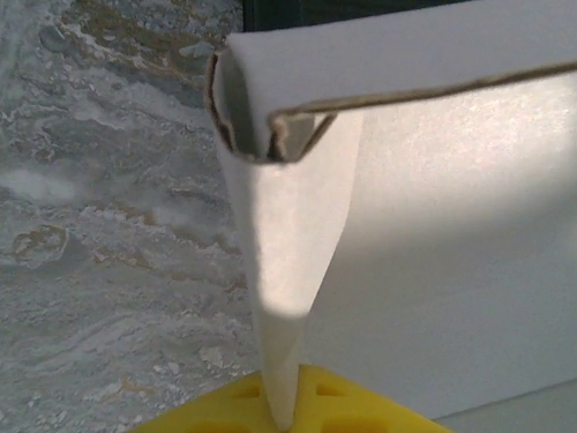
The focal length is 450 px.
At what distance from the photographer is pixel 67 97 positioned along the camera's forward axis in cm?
20.1

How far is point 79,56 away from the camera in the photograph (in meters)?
0.207

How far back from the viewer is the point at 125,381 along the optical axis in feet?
0.575

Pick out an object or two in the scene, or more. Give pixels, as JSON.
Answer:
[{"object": "paper box", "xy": [479, 237]}]

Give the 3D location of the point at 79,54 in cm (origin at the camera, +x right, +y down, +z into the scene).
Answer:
(-9.7, -7.5, 20.8)

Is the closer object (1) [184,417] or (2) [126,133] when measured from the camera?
(1) [184,417]

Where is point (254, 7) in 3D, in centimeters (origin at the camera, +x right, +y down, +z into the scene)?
(-1.3, -7.9, 17.2)

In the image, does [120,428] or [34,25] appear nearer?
[120,428]

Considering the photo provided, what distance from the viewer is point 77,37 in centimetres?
21.0

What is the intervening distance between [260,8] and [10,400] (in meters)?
0.174

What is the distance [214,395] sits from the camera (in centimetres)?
7.7

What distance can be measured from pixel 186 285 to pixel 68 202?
0.061 metres

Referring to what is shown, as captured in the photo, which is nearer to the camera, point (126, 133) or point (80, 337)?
point (80, 337)

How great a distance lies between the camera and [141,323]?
0.597 ft

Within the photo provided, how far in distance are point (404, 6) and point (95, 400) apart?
0.189 m

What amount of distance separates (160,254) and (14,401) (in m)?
0.078

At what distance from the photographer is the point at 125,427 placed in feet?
0.561

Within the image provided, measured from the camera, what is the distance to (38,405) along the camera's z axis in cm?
16.7
